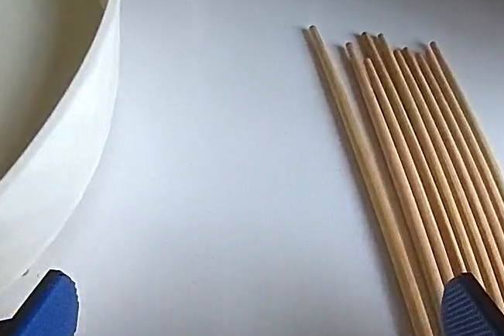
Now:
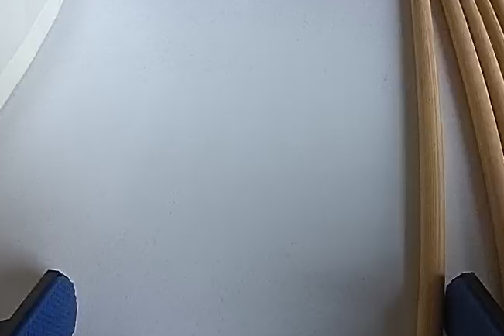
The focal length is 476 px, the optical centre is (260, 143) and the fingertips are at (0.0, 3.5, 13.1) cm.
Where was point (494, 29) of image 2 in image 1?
[409, 136]
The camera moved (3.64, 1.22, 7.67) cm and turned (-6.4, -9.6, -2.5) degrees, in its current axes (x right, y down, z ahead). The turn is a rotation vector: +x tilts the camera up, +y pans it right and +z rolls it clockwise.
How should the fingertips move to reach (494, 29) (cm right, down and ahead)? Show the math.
Same point in image 1: (409, 136)
Lens distortion: too large to triangulate
Depth by eye ≈ 14.8 cm
Right of the camera ≈ 8.1 cm
Down from the camera ≈ -4.0 cm
From the fingertips = (right, down, depth) - fingertips = (8.1, -4.0, 14.8) - (0.0, 3.5, 13.1) = (8.1, -7.5, 1.7) cm
Between the fingers? no
